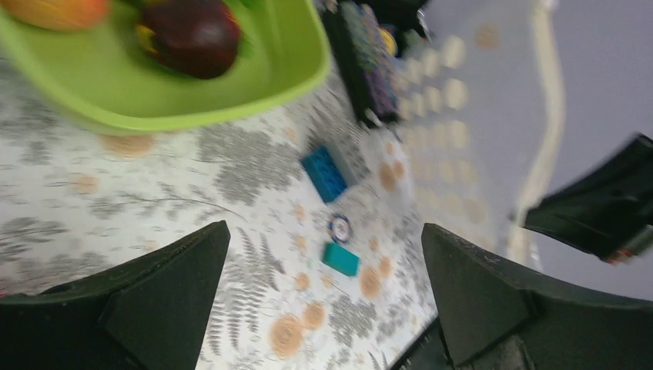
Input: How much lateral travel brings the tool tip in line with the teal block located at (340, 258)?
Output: right by 17 mm
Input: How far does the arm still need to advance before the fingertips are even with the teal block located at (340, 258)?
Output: 108 mm
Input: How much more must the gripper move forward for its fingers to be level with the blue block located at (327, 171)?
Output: 193 mm
